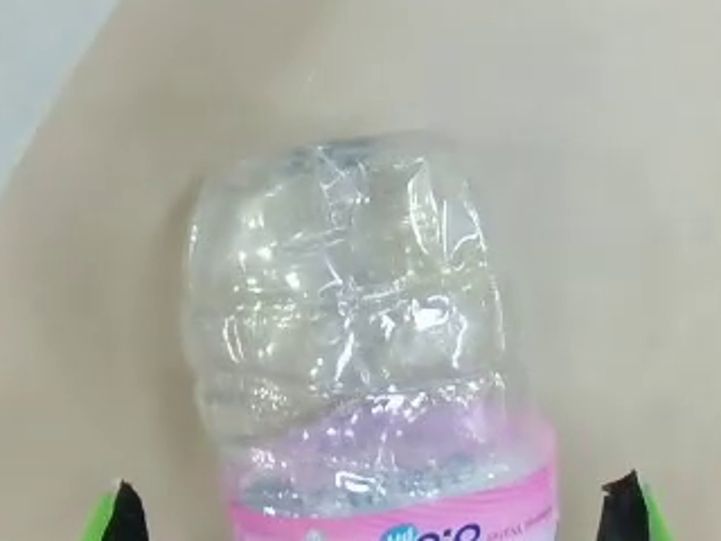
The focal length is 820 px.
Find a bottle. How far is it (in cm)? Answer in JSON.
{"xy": [390, 472], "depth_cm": 12.1}
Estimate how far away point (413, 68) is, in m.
0.153
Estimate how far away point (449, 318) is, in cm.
11.9
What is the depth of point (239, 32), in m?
0.149
